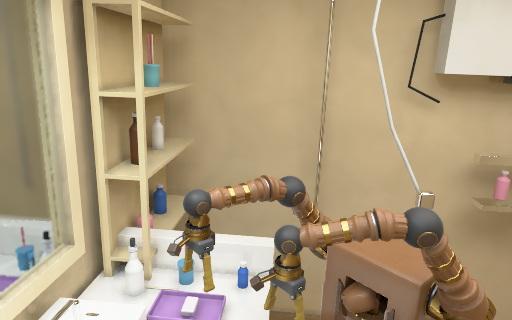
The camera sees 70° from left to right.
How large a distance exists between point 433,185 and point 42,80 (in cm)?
215.0

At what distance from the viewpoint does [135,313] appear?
1.211 meters

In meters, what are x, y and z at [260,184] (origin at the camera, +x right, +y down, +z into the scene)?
(0.012, 0.067, 1.002)

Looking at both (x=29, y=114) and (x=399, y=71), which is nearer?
(x=29, y=114)

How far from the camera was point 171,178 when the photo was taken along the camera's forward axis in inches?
96.08

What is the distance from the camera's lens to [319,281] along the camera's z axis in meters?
2.534

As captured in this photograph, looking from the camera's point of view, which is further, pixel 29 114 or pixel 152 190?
pixel 152 190

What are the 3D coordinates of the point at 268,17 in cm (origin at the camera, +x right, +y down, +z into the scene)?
(7.2, -82.5, 212.9)

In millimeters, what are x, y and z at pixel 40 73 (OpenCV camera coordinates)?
(-641, -257, 1094)

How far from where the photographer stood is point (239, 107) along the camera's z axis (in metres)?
2.278

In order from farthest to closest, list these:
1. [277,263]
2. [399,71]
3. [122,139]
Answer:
1. [399,71]
2. [122,139]
3. [277,263]

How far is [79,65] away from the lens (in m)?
1.390

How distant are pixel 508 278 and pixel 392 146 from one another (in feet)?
3.907

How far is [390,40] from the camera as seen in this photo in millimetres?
2101

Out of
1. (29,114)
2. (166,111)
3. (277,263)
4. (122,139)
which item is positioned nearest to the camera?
(277,263)

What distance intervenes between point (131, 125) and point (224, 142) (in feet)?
2.805

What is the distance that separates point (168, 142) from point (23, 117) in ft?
3.287

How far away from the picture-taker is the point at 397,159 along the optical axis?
2.270 meters

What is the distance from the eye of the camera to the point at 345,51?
213.8 centimetres

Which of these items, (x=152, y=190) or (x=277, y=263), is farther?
(x=152, y=190)

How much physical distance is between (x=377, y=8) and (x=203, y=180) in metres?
1.455

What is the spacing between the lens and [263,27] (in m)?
2.146

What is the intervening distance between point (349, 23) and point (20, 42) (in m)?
1.670
